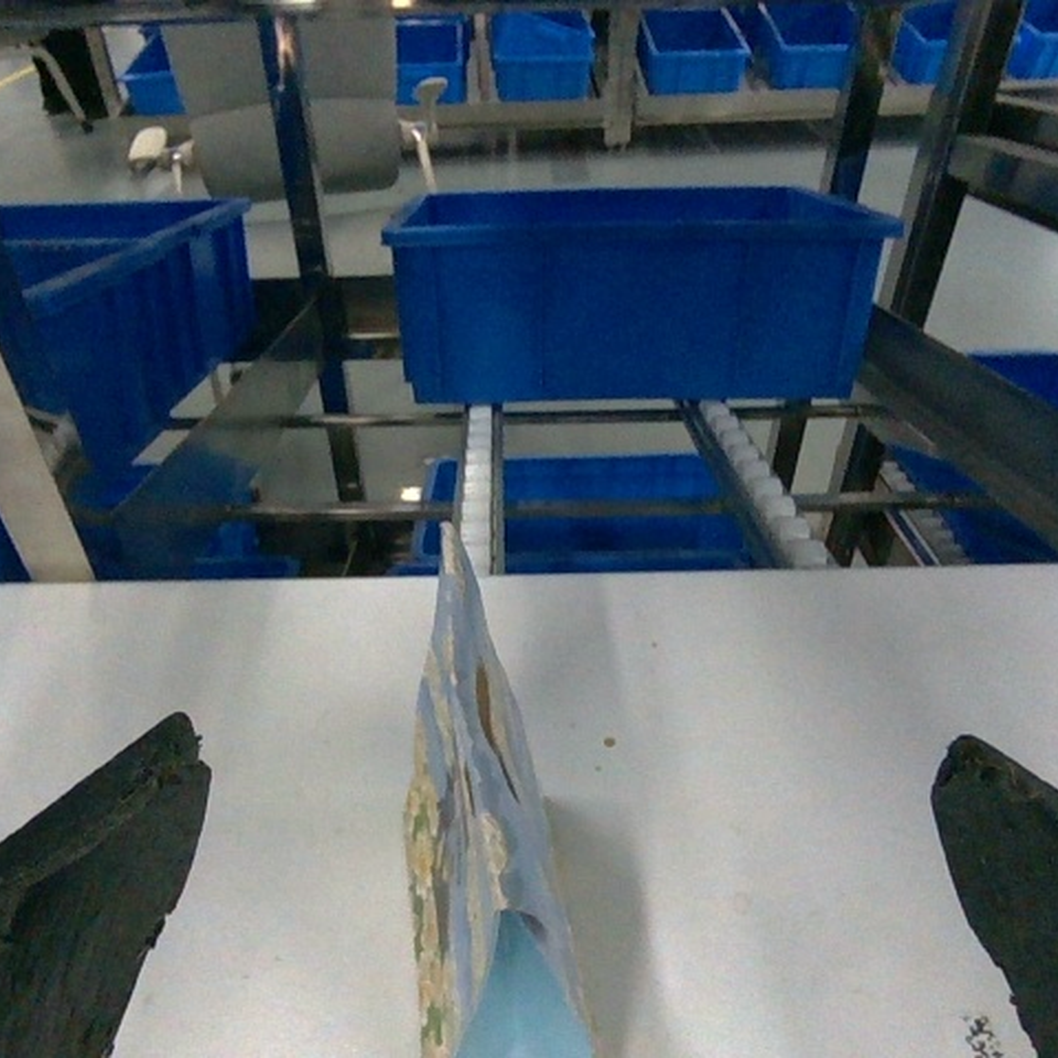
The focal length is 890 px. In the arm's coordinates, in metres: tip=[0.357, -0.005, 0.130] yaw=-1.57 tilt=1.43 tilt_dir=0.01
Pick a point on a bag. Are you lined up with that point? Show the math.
Bag: at (474, 838)
Going straight down, the gripper lands: below the picture
Gap right in the picture ≈ -0.019 m
Gap up in the picture ≈ 0.060 m
Picture right, in the arm's axes = (cos(yaw), sin(yaw)) = (cos(-1.57), sin(-1.57)) = (0.001, -1.000)
Picture up, in the arm's axes = (-sin(yaw), cos(yaw)) = (1.000, 0.001)
Move = gap right × picture right + gap up × picture up = -0.019 × (0.001, -1.000) + 0.060 × (1.000, 0.001) = (0.060, 0.019) m
Target = tip + move = (0.357, -0.005) + (0.060, 0.019) = (0.417, 0.014) m
Distance to move = √(0.060² + 0.019²) = 0.063 m
Lined up (within 0.02 m)? 0.063 ≥ 0.02, so no
